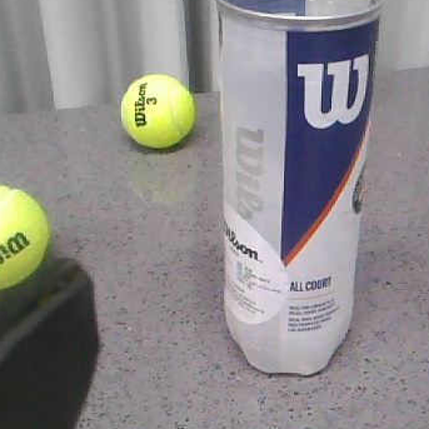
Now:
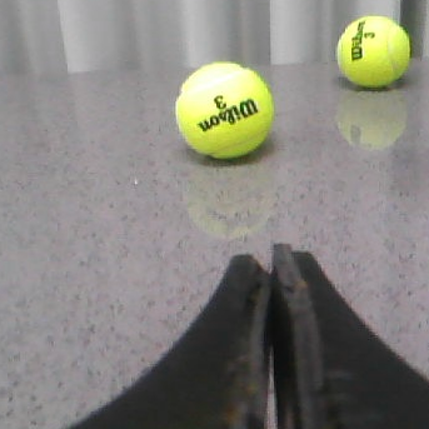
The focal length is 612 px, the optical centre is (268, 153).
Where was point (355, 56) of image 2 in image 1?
[139, 123]
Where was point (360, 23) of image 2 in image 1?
[142, 85]
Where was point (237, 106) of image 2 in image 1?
[4, 245]
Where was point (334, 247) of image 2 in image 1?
[110, 417]
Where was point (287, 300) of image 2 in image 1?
on the gripper
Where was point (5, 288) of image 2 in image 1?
out of view
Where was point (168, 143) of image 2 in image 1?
out of view
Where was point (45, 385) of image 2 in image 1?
out of view
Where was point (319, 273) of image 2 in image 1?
on the gripper
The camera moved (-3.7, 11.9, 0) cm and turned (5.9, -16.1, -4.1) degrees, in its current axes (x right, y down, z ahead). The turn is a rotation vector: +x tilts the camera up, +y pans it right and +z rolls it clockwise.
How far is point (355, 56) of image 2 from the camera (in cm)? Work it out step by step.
Same point in image 1: (139, 123)
Lens distortion: small
Corrected for the turn = (139, 123) rotated by (-5.9, 16.1, 4.1) degrees = (313, 184)
Disparity in y = 184 - 56 = 128 px
Pixels from centre = 184 - 153 = 31 px
Depth = (focal length * move down - pixels from centre * move ahead) / disparity = (612 * 11.9 - 31 * 0) / 128 = (7282.8 - 0) / 128 = 7282.8 / 128 = 56.9 cm
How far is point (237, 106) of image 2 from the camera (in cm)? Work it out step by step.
Same point in image 1: (4, 245)
Lens distortion: small
Corrected for the turn = (4, 245) rotated by (-5.9, 16.1, 4.1) degrees = (180, 289)
Disparity in y = 289 - 106 = 183 px
Pixels from centre = 289 - 153 = 136 px
Depth = (focal length * move down - pixels from centre * move ahead) / disparity = (612 * 11.9 - 136 * 0) / 183 = (7282.8 - 0) / 183 = 7282.8 / 183 = 39.8 cm
